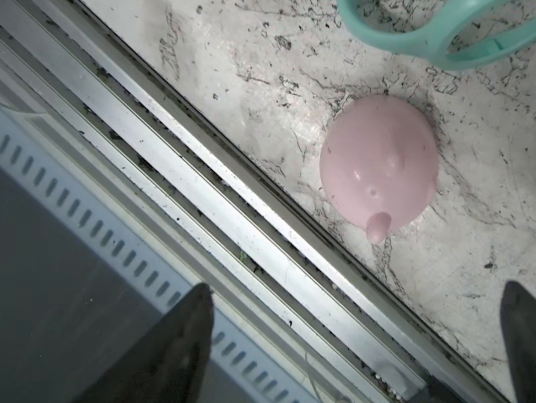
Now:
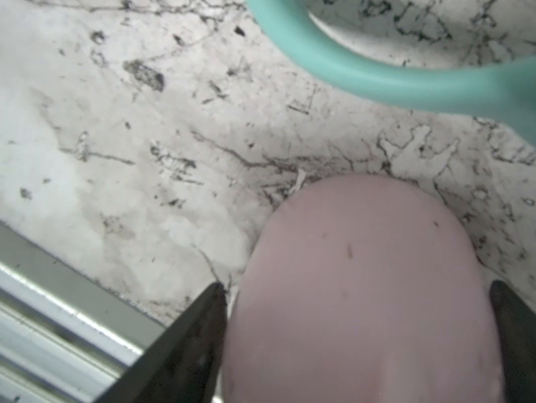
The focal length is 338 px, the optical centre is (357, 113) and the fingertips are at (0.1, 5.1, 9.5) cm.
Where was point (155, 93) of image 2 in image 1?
[286, 50]
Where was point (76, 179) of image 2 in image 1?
[241, 90]
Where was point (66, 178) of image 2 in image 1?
[236, 89]
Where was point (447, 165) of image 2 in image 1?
[413, 92]
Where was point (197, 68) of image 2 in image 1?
[306, 40]
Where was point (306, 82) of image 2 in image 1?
[353, 49]
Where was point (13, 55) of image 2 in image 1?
[227, 30]
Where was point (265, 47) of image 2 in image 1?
[337, 33]
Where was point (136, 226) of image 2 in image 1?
[264, 116]
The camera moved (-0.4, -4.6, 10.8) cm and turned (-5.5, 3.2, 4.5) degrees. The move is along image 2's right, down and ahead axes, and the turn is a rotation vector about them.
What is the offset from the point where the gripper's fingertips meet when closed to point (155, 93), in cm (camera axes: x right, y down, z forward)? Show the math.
Same point in image 1: (286, 50)
Lens distortion: small
Corrected for the turn = (286, 50) rotated by (5.5, -3.2, -4.5) degrees = (258, 21)
Shift in x = 258 − 155 = 103 px
Pixels from centre = 258 − 357 = -99 px
Depth = (focal length × move right − pixels from centre × move ahead) / shift = (338 × (-0.4) − (-99) × 10.8) / 103 = (-135.2 − (-1069.2)) / 103 = 934 / 103 = 9.1 cm
Right of the camera = (x − centre x) × depth / focal length = (155 − 357) × 9.1 / 338 = -5.4 cm
Down from the camera = (y − centre y) × depth / focal length = (93 − 113) × 9.1 / 338 = -0.5 cm
From the fingertips = (right, down, depth) − fingertips = (-5.4, -0.5, 9.1) − (0.1, 5.1, 9.5) = (-5.5, -5.6, -0.4) cm
Between the fingers? no
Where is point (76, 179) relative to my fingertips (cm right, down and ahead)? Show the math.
Same point in image 1: (241, 90)
Lens distortion: small
Corrected for the turn = (241, 90) rotated by (5.5, -3.2, -4.5) degrees = (215, 67)
Shift in x = 215 − 76 = 139 px
Pixels from centre = 215 − 357 = -142 px
Depth = (focal length × move right − pixels from centre × move ahead) / shift = (338 × (-0.4) − (-142) × 10.8) / 139 = (-135.2 − (-1533.6)) / 139 = 1398.4 / 139 = 10.1 cm
Right of the camera = (x − centre x) × depth / focal length = (76 − 357) × 10.1 / 338 = -8.4 cm
Down from the camera = (y − centre y) × depth / focal length = (179 − 113) × 10.1 / 338 = 2.0 cm
From the fingertips = (right, down, depth) − fingertips = (-8.4, 2.0, 10.1) − (0.1, 5.1, 9.5) = (-8.5, -3.1, 0.6) cm
Between the fingers? no
